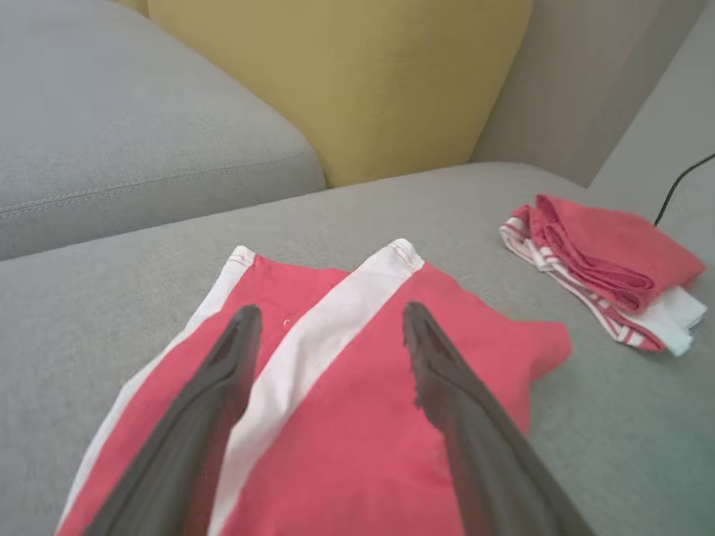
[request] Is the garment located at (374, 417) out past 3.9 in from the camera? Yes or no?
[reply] Yes
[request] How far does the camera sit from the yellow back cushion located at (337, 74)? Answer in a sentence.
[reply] In this image, the depth of the yellow back cushion located at (337, 74) is roughly 22.1 in.
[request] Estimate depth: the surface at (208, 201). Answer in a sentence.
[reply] From where the picture was taken, the surface at (208, 201) is about 18.3 in away.
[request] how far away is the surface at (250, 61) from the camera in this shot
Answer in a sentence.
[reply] The estimated depth of the surface at (250, 61) from the camera is 28.6 in.
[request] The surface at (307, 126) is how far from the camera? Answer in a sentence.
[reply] The scene depth at the surface at (307, 126) is 25.4 in.
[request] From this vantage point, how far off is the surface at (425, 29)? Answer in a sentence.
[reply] The camera sees the surface at (425, 29) at a depth of 19.1 in.
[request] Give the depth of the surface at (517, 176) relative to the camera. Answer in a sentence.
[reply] Seen from the camera, the surface at (517, 176) lies at a depth of 22.3 in.
